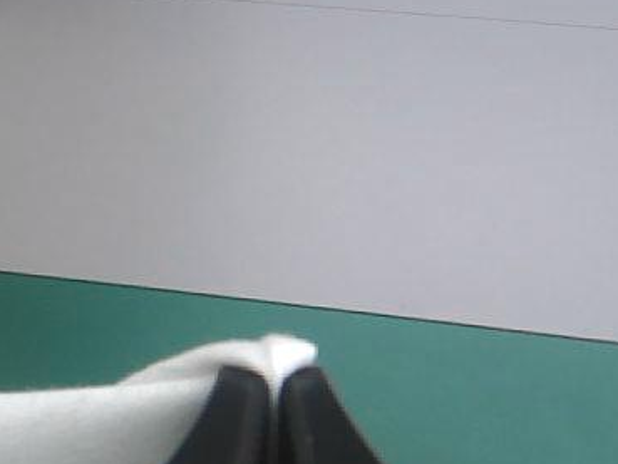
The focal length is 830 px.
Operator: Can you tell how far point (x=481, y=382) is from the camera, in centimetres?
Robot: Roughly 56.7 cm from the viewpoint.
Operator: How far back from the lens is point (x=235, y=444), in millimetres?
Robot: Maybe 94 mm.
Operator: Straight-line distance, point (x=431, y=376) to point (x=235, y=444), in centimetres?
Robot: Around 48.9 cm, point to point.
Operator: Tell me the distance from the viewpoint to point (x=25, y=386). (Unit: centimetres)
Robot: Approximately 54.1 cm.
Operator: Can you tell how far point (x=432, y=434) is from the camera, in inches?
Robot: Roughly 21.2 in.
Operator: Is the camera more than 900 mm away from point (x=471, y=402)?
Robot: No
